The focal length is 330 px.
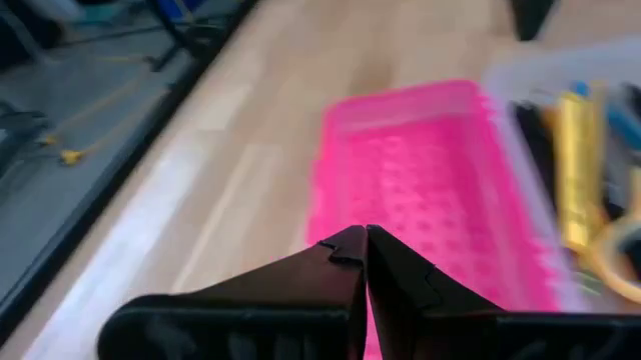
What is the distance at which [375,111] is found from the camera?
0.303 metres

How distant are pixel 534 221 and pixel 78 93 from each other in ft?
11.640

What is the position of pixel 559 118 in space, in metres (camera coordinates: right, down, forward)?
(0.181, -0.050, 0.245)

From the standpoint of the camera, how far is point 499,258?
0.206m

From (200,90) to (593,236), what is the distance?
45.6 centimetres

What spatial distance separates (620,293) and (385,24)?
379 mm

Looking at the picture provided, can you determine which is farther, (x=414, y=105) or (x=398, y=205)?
(x=414, y=105)

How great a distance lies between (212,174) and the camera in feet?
1.115

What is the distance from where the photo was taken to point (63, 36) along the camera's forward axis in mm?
3799

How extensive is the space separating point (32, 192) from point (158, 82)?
1119 millimetres

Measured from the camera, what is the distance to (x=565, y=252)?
18.9cm

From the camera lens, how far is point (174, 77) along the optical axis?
246.3cm

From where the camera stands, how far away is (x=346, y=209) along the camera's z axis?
26.1 centimetres

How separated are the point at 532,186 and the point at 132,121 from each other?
2.543 metres

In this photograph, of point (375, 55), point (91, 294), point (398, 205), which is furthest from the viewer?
point (375, 55)

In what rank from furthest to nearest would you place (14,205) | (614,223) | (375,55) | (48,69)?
(48,69), (14,205), (375,55), (614,223)

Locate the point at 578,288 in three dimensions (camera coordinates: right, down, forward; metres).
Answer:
(0.140, 0.058, 0.176)

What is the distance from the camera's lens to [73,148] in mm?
2250

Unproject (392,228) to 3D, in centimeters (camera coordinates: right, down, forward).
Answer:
(5.1, 3.4, 24.1)

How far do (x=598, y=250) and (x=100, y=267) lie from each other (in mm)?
385

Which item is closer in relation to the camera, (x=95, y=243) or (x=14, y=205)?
(x=95, y=243)

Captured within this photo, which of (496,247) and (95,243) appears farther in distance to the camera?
(95,243)

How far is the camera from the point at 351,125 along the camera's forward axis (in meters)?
0.312
